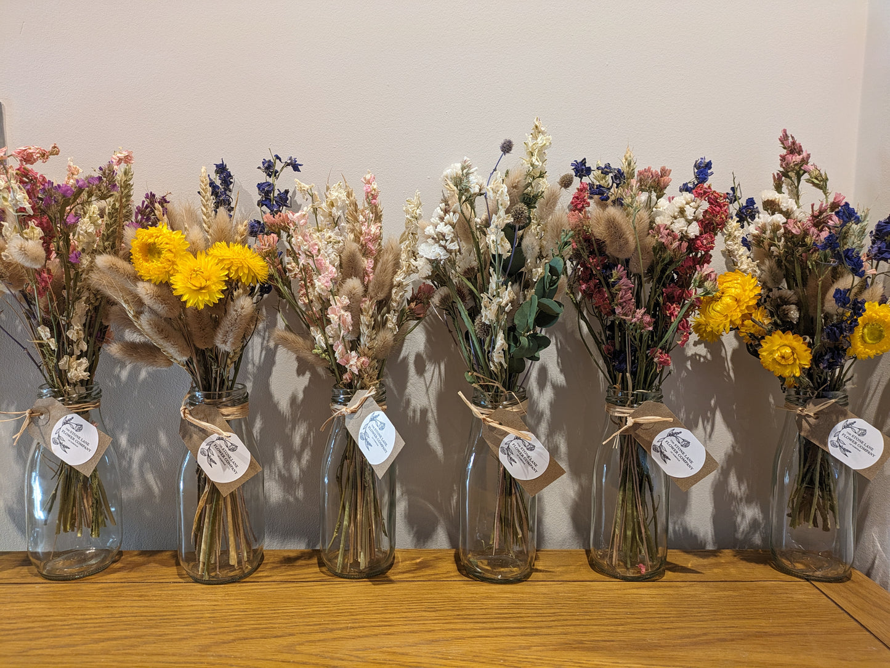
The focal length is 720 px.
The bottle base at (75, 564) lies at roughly 55.5 cm from the camera.
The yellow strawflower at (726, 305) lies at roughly 53.4 cm from the camera.
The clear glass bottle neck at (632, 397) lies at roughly 54.4 cm from the camera.
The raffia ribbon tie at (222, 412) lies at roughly 53.3 cm from the camera.
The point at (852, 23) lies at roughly 59.5 cm from the camera.
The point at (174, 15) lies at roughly 59.0 cm from the camera.
